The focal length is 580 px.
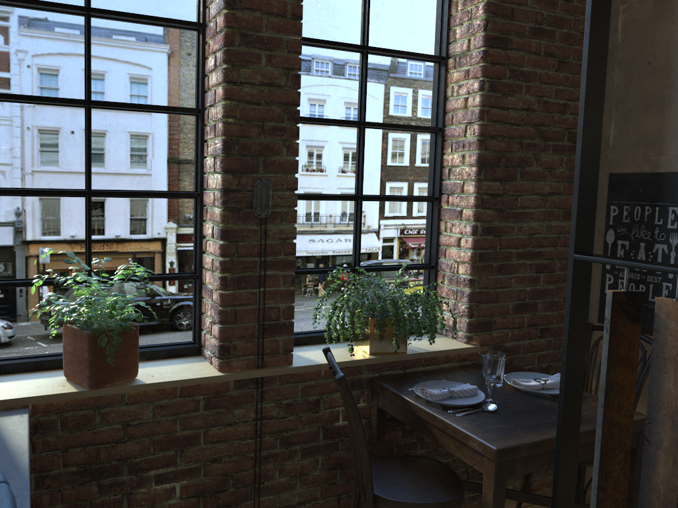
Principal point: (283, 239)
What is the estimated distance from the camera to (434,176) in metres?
2.92

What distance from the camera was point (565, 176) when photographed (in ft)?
9.47

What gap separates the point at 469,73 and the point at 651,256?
47.9 inches

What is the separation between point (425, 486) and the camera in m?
2.15

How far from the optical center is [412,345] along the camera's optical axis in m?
2.70

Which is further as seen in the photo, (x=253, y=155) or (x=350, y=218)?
(x=350, y=218)

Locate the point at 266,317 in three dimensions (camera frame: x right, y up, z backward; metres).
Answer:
(-0.07, -0.31, -2.30)

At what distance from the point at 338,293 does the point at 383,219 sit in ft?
1.38

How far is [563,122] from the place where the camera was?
2.85 metres

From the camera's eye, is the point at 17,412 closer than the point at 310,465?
Yes

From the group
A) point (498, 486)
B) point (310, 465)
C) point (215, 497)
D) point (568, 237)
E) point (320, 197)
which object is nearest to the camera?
point (498, 486)

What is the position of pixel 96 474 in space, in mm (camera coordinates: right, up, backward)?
(-667, -845, -2091)

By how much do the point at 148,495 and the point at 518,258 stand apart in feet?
6.41

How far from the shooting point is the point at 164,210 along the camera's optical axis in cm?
239

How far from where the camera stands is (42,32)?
215 cm

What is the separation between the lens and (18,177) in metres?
2.16

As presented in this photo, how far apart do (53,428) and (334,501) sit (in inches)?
48.1

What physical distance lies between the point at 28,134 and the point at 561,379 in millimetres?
1930

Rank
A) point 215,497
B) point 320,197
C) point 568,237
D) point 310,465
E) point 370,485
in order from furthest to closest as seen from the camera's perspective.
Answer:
1. point 568,237
2. point 320,197
3. point 310,465
4. point 215,497
5. point 370,485

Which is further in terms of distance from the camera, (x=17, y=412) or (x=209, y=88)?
(x=209, y=88)

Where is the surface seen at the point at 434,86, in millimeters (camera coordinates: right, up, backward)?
(739, 753, -2874)

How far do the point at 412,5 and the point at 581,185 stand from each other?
200 centimetres

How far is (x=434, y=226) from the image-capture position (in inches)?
115
